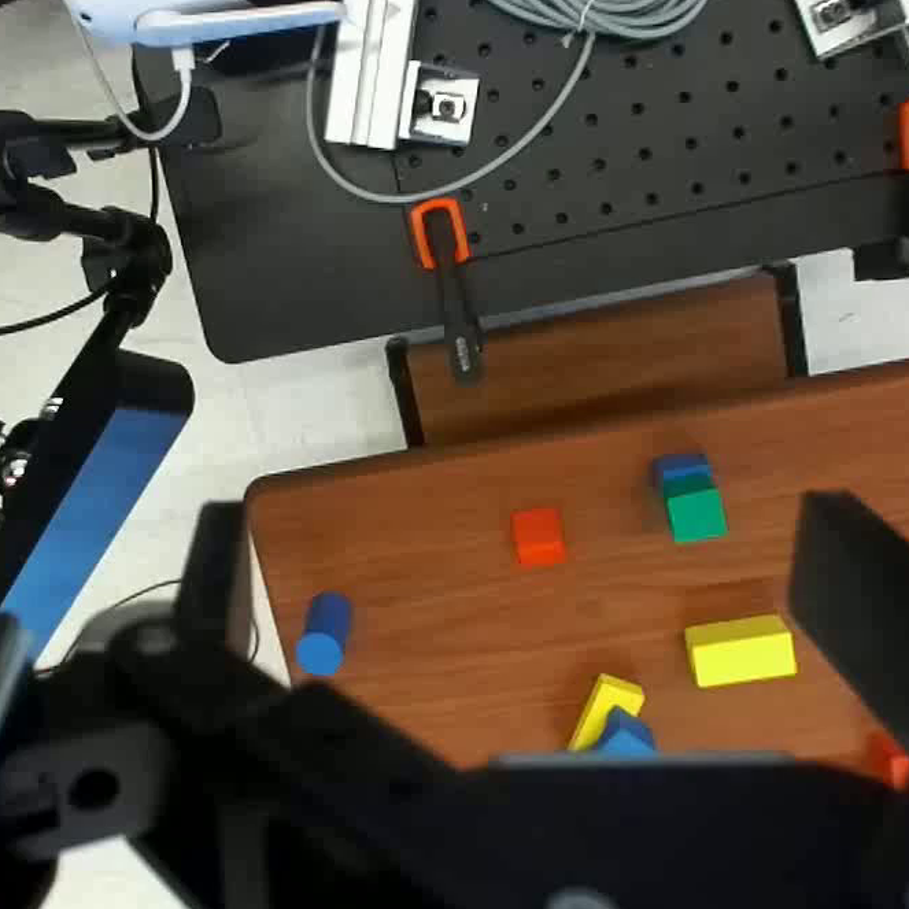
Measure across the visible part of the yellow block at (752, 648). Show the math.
Actual size: about 6.5 cm
Endpoints: (689, 658), (791, 643)
Size in the image = sqrt((791 - 689)^2 + (658 - 643)^2) = 103 px
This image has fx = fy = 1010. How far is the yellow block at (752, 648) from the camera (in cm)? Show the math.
Depth = focal length * actual size / size in the image = 1010 * 6.5 / 103 = 63.7 cm
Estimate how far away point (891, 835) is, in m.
0.076
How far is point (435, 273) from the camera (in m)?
0.602
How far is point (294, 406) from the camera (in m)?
1.497
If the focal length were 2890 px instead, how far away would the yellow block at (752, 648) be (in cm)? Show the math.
Depth = focal length * actual size / size in the image = 2890 * 6.5 / 103 = 182.4 cm
